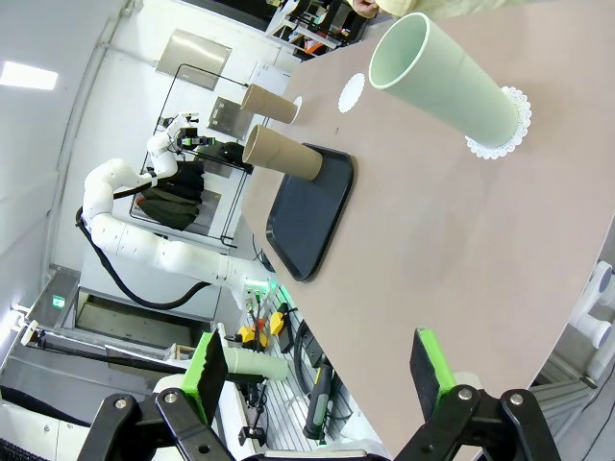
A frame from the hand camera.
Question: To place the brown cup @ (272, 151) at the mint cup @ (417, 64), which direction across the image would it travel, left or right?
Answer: right

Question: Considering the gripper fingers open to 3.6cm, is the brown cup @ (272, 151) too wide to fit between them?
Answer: yes

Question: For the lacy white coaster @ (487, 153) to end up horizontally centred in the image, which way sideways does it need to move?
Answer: left

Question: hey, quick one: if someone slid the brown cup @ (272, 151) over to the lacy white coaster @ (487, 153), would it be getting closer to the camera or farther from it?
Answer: closer

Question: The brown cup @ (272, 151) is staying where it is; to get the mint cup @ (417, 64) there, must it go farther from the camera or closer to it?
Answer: farther

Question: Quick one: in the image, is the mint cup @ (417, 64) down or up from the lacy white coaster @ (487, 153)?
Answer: up

